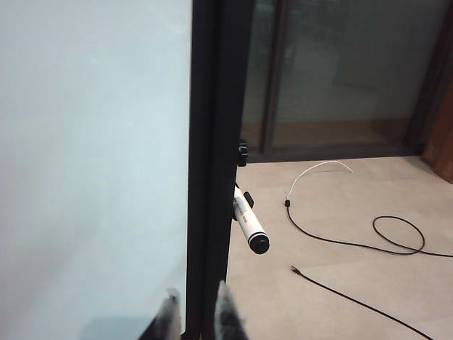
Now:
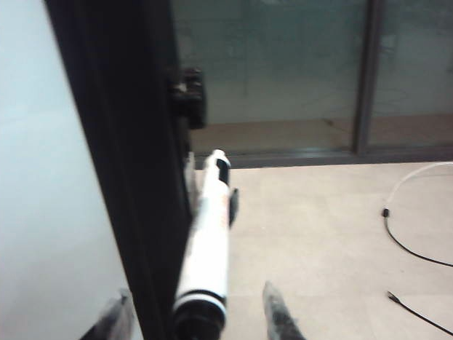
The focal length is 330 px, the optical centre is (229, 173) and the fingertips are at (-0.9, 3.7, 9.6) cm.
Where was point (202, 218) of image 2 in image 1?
[242, 206]
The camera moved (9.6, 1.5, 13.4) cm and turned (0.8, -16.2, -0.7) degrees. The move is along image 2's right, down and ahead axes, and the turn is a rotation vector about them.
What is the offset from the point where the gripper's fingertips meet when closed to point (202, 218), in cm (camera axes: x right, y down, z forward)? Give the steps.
Same point in image 1: (242, 206)
Lens distortion: small
With the camera's turn undone = (242, 206) rotated by (-0.8, 16.2, 0.7) degrees = (339, 213)
Shift in x = 339 − 202 = 137 px
Pixels from centre = 339 − 229 = 110 px
Depth = (focal length × move right − pixels from centre × move ahead) / shift = (330 × 9.6 − 110 × 13.4) / 137 = (3168 − 1474) / 137 = 1694 / 137 = 12.4 cm
Right of the camera = (x − centre x) × depth / focal length = (202 − 229) × 12.4 / 330 = -1.0 cm
Down from the camera = (y − centre y) × depth / focal length = (218 − 173) × 12.4 / 330 = 1.7 cm
Offset = (right, down, depth) − fingertips = (-1.0, 1.7, 12.4) − (-0.9, 3.7, 9.6) = (-0.1, -2.0, 2.8) cm
Between the fingers? no
